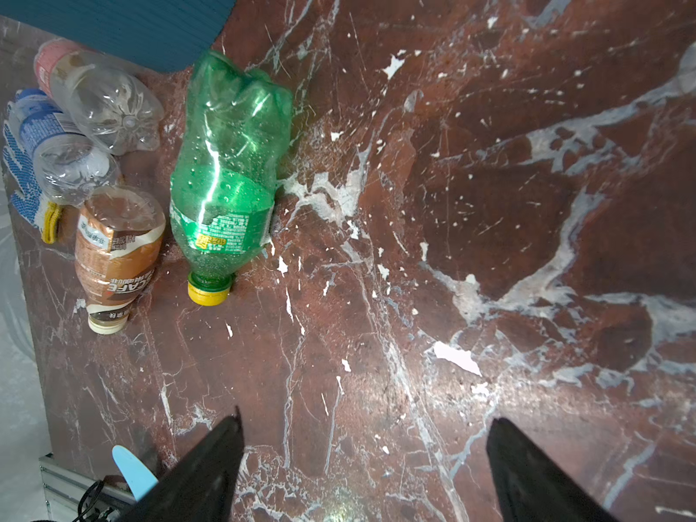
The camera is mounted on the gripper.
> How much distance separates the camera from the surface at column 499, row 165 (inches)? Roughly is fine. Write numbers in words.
six inches
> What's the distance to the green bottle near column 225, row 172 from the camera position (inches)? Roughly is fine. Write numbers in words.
seven inches
